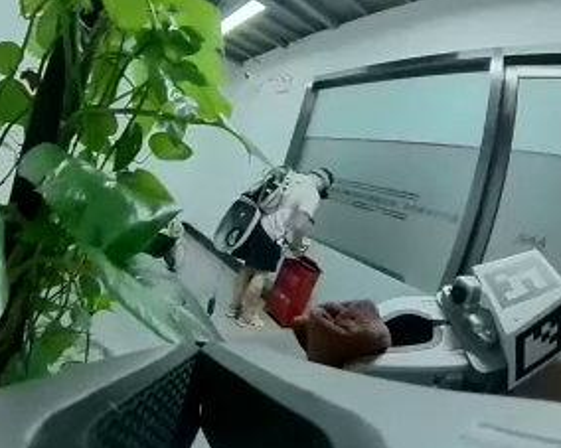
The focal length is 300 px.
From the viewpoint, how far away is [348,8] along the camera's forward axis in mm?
2936

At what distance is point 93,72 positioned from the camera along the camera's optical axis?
454mm

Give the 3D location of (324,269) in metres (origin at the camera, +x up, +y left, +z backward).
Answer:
(-0.449, -0.444, -3.029)

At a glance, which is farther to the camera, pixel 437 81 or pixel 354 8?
pixel 354 8

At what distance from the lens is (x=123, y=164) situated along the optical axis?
396 millimetres

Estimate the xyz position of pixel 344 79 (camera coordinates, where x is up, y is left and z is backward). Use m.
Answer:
(1.539, -0.747, -3.104)

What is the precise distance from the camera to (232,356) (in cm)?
9.7

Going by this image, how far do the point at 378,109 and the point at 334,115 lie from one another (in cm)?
52.9

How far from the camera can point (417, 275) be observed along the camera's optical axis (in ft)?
7.760

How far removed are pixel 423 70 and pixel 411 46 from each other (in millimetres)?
316

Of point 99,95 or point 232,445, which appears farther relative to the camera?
point 99,95

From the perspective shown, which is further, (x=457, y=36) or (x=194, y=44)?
(x=457, y=36)

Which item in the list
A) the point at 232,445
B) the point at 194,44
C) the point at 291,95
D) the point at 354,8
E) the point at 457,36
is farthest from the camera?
the point at 291,95

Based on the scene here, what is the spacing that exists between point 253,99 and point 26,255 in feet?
14.327

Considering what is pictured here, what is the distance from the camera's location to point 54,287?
40.3 centimetres

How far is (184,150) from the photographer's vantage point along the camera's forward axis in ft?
1.487

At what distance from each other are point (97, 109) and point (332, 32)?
3.749m

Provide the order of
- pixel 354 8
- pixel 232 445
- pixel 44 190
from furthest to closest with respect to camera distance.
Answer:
pixel 354 8 → pixel 44 190 → pixel 232 445

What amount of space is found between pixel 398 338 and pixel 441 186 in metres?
2.393

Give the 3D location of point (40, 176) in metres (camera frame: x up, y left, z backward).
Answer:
(0.045, 0.229, -0.225)

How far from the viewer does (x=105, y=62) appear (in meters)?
0.456

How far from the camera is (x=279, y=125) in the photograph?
148.57 inches

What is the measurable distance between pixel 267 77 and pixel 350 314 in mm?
4486
